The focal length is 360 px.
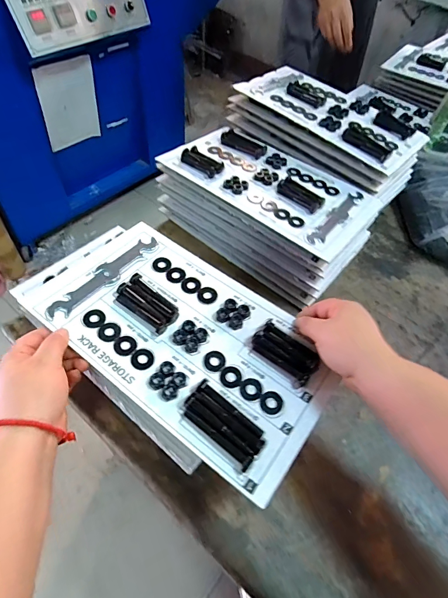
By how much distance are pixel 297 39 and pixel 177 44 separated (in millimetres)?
631

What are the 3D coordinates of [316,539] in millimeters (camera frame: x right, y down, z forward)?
(101, 261, 395)

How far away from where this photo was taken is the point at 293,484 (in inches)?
16.76

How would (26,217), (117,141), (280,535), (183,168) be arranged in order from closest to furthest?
(280,535), (183,168), (26,217), (117,141)

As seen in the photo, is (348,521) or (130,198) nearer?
(348,521)

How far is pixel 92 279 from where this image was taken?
0.444 m

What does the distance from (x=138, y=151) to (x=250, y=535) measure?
168.9cm

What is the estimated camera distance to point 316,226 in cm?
54.0

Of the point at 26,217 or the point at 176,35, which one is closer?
the point at 26,217

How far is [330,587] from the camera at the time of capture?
369 mm

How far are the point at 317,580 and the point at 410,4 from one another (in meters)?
2.657

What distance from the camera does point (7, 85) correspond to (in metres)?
1.126

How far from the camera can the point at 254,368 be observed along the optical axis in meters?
0.399

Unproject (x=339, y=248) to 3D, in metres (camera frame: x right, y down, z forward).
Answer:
(0.166, -0.073, 0.523)

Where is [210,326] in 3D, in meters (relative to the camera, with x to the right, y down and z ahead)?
(-0.015, 0.032, 0.426)

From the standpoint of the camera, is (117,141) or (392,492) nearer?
(392,492)

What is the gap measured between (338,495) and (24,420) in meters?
0.349

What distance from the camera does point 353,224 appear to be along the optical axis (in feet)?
1.842

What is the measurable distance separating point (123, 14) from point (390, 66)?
0.872 metres

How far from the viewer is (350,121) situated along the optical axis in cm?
66.3

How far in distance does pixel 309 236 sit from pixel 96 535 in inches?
37.74

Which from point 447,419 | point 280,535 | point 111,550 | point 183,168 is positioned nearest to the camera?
point 447,419

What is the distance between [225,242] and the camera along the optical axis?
2.032 ft
